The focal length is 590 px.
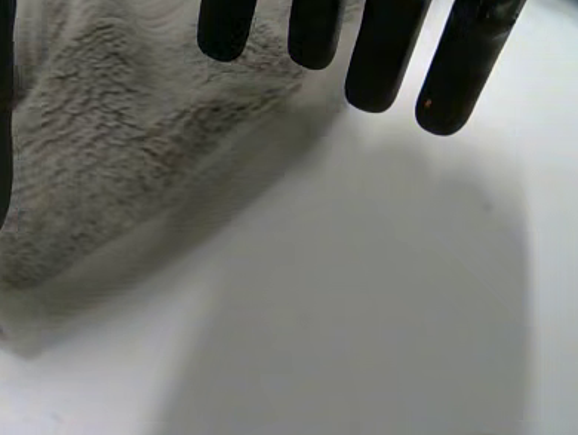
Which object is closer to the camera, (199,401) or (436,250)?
(199,401)

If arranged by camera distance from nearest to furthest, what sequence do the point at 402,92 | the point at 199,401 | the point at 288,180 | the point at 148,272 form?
the point at 199,401, the point at 148,272, the point at 288,180, the point at 402,92

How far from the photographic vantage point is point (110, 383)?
0.375 feet

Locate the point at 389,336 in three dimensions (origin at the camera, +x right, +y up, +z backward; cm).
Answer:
(2.2, -2.6, -13.4)

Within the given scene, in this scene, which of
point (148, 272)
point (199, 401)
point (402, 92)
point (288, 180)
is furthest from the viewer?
point (402, 92)

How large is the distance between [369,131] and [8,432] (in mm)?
139

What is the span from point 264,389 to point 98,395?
3.3 cm

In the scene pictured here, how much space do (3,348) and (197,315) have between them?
42mm

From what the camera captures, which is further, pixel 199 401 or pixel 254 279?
pixel 254 279

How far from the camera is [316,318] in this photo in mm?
135

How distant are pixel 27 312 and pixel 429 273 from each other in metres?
0.097

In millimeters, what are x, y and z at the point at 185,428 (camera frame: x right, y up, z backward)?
(-20, -40, -110)

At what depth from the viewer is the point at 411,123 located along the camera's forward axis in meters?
0.203

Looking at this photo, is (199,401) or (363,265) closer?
(199,401)

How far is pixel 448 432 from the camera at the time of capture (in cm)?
11.9

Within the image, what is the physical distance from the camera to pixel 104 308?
0.128 m

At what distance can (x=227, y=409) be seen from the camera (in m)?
0.114

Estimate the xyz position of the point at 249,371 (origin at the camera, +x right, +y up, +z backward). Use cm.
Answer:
(-0.8, -3.2, -12.2)

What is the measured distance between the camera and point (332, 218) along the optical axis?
0.161 metres

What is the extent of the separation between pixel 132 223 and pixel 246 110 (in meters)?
0.058

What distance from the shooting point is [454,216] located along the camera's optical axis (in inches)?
6.69

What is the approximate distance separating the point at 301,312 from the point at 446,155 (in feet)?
0.277

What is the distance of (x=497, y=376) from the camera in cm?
13.1
